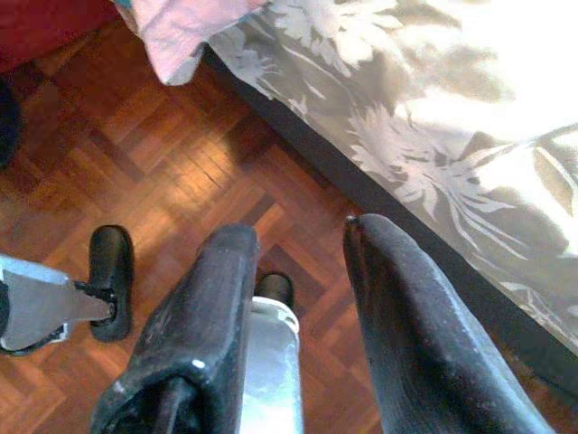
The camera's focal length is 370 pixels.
excess range of the grey flower-patterned sheet at (406,117) relative to the spot at (462,72) (cm) = 3.6
the spot at (70,306) depth (cm) = 46.9
the spot at (539,142) depth from viewpoint (cm) = 23.8
farther-by the spot at (488,272) vs the spot at (546,156) (cm) = 11.3
Euclidean the spot at (546,156)–the grey flower-patterned sheet at (406,117) (cm) = 9.6
